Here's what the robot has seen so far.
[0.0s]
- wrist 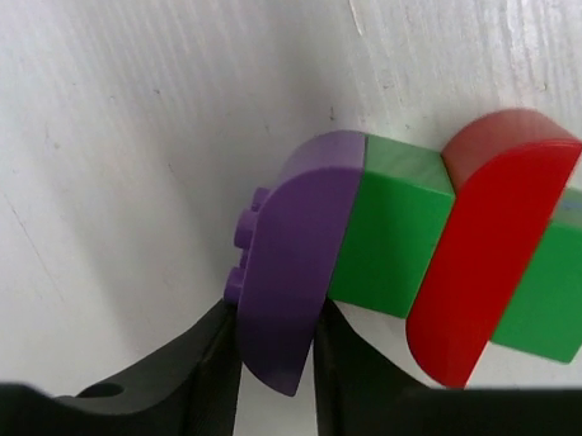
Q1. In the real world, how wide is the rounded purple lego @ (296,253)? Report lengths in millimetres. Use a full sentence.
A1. The true width of the rounded purple lego @ (296,253) is 24 millimetres.

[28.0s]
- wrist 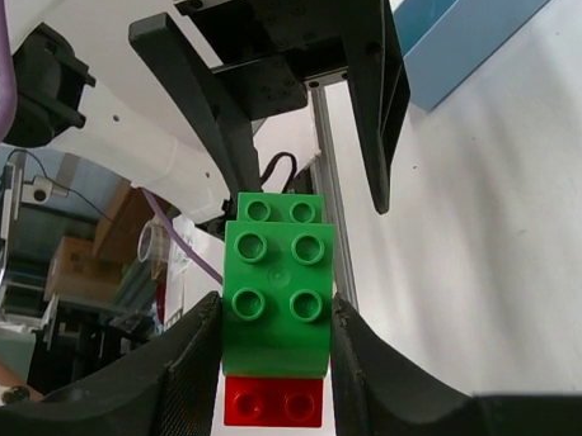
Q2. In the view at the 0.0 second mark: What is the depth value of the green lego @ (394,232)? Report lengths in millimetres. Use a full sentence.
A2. Measured from the camera, the green lego @ (394,232) is 106 millimetres away.

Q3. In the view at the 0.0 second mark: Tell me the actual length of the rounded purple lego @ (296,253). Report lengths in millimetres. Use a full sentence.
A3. The overall length of the rounded purple lego @ (296,253) works out to 62 millimetres.

